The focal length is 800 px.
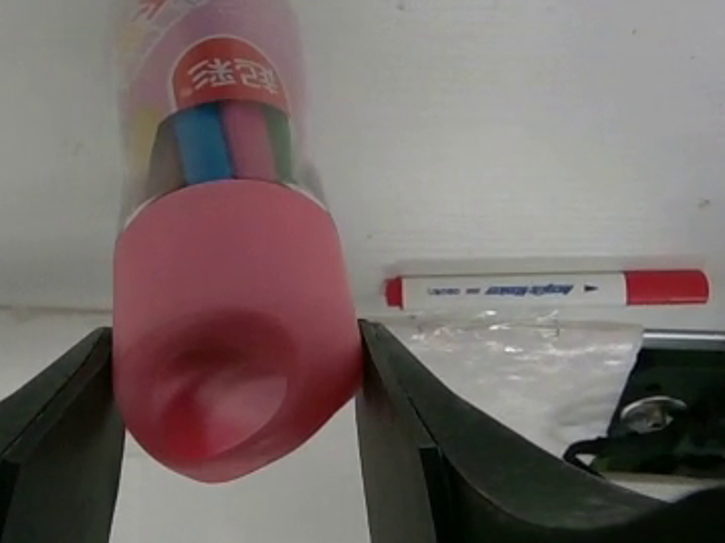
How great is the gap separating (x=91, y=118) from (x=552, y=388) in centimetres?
24.0

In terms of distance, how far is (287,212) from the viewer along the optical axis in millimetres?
137

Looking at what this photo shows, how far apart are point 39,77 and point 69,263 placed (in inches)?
3.82

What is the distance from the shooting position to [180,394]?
12.7 centimetres

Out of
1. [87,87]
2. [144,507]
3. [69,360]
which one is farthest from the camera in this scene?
[144,507]

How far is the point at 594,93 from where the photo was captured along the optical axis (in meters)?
0.265

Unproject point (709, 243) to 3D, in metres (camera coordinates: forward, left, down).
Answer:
(0.318, -0.131, -0.011)

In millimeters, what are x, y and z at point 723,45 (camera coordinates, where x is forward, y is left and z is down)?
(252, -109, -69)

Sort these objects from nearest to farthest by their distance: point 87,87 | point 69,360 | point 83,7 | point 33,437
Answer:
point 33,437
point 69,360
point 83,7
point 87,87

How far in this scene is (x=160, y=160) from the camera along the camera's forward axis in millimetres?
148

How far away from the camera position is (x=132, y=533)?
0.537 m

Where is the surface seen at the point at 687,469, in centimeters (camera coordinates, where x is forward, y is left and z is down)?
(43.1, -16.4, 10.1)

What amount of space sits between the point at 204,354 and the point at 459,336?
0.241m

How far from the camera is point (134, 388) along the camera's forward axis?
12.5cm

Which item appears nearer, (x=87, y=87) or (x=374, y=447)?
(x=374, y=447)

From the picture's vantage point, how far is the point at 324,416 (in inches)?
5.34

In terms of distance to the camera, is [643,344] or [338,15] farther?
[643,344]

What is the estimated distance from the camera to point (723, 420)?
40.1 centimetres

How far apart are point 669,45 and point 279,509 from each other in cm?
35.8

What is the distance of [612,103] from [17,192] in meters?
0.220

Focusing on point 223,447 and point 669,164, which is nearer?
point 223,447

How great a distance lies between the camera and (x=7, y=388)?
0.401 m

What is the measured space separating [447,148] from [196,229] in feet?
0.544
